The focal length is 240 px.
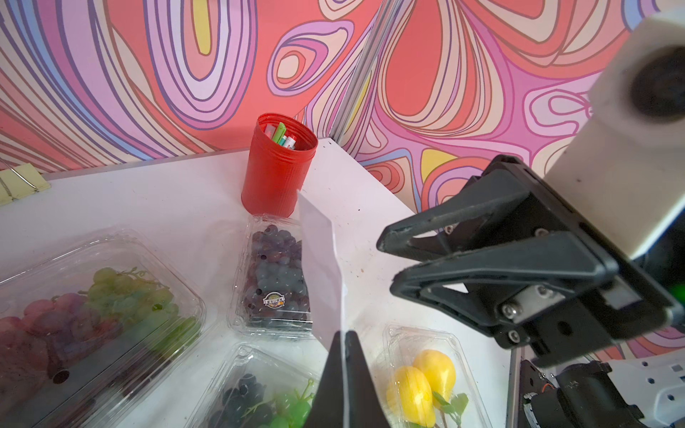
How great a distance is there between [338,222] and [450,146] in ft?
1.265

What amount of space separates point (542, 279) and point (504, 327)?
0.046m

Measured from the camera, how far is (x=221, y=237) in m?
0.399

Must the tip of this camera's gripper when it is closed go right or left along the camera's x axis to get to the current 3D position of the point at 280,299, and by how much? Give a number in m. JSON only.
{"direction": "left", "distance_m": 0.077}

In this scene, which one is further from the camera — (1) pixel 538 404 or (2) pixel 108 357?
(1) pixel 538 404

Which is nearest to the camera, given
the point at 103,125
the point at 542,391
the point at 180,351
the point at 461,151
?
the point at 180,351

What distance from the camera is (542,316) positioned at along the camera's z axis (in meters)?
0.132

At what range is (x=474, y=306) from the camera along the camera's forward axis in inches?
5.30

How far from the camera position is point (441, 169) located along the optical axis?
70.1 cm

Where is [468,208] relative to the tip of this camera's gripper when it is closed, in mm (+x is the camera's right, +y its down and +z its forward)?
(64, -51, 29)

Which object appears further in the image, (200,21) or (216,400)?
(200,21)

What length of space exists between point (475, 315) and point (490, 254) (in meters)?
0.043

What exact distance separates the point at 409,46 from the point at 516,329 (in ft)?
2.370

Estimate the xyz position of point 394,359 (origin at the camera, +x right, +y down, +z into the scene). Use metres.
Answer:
(0.077, 0.215, 0.367)

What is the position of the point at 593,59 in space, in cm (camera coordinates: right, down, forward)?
(49.3, -27.9, 47.2)

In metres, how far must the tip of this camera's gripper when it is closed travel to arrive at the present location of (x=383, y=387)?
0.315

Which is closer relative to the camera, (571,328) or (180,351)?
(571,328)

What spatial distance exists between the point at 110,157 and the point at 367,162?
2.145 ft

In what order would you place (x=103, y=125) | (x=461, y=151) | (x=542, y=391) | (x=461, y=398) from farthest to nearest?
1. (x=461, y=151)
2. (x=542, y=391)
3. (x=103, y=125)
4. (x=461, y=398)

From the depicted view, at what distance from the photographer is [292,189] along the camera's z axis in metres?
0.440

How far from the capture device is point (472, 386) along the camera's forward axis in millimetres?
334

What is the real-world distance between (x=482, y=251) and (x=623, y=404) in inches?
16.95

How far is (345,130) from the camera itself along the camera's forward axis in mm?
862

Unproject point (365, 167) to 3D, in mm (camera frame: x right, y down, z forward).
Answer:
(77, -142, 853)

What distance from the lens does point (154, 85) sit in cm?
40.1

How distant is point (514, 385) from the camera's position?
1.436 ft

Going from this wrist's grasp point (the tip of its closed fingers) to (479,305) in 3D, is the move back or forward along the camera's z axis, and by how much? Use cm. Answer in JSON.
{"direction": "forward", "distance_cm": 4.1}
